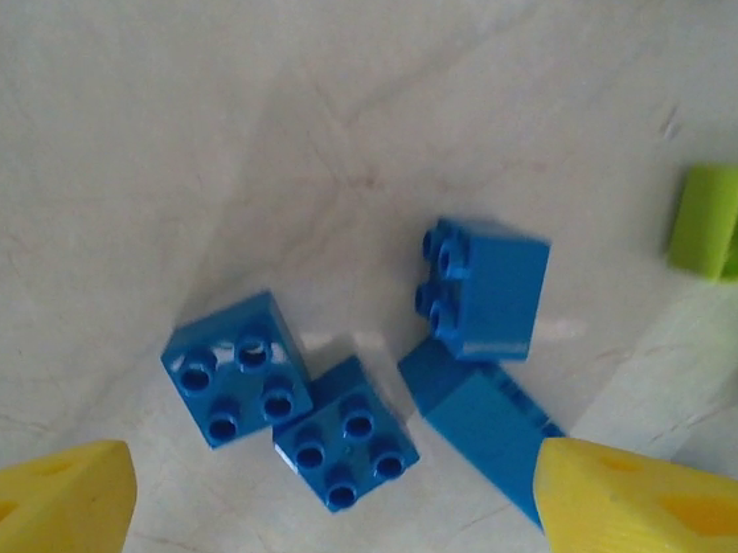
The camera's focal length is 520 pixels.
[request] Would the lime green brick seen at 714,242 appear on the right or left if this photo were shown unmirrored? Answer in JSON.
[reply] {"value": "right"}
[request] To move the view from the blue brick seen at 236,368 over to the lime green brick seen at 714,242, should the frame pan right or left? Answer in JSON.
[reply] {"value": "right"}
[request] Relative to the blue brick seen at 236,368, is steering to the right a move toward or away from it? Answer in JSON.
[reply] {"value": "away from"}
